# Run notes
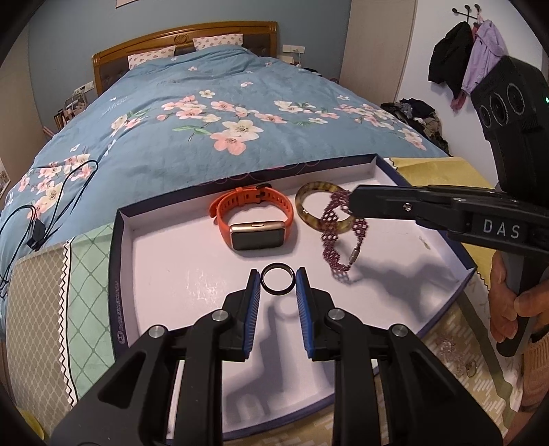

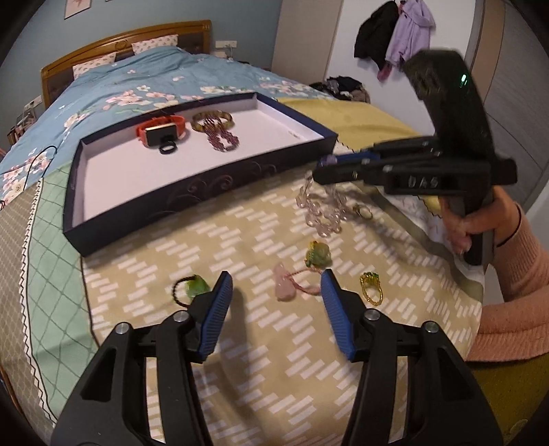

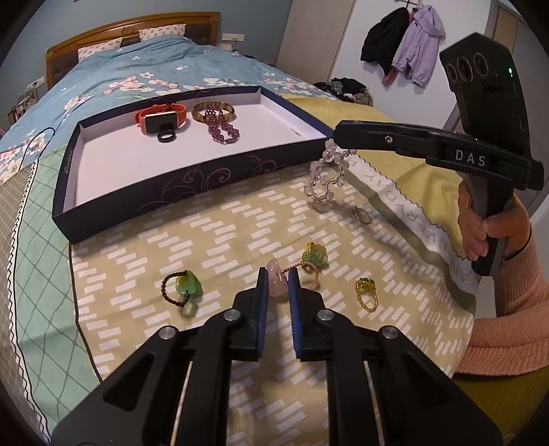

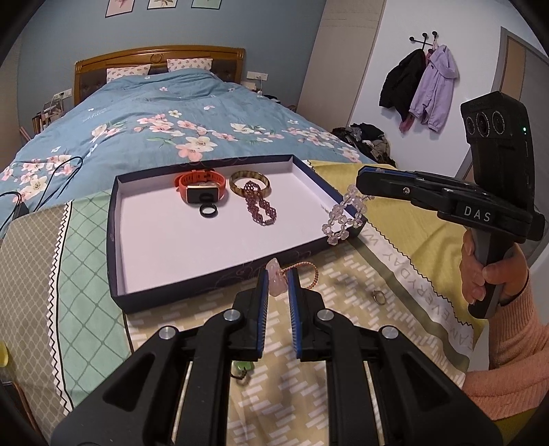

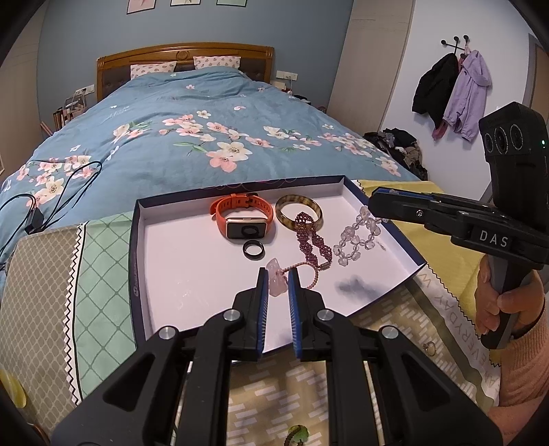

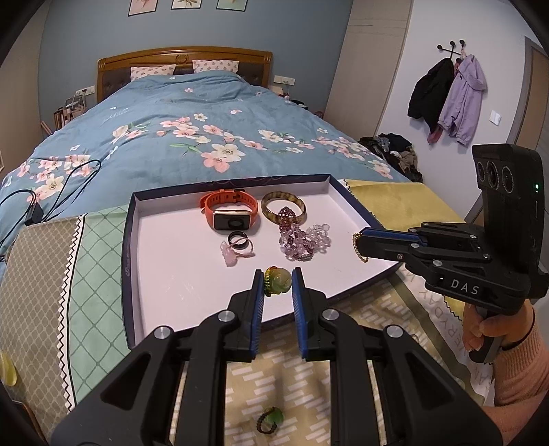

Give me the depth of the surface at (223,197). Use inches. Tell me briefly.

Depth: 10.7 inches.

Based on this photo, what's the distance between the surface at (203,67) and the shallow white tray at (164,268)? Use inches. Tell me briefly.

I get 78.1 inches.

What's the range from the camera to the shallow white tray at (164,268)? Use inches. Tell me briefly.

Its depth is about 7.4 inches.

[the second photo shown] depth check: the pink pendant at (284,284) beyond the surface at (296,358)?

yes

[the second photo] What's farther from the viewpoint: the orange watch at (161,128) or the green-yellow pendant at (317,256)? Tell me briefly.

The orange watch, by depth.

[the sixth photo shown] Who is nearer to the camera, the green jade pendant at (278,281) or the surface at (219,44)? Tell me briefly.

That would be the green jade pendant at (278,281).

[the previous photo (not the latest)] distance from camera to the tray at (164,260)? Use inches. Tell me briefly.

Somewhere near 7.4 inches.

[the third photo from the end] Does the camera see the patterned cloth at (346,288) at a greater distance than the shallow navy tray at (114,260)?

yes

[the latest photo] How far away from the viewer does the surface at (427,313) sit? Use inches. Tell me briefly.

That's 7.7 inches.

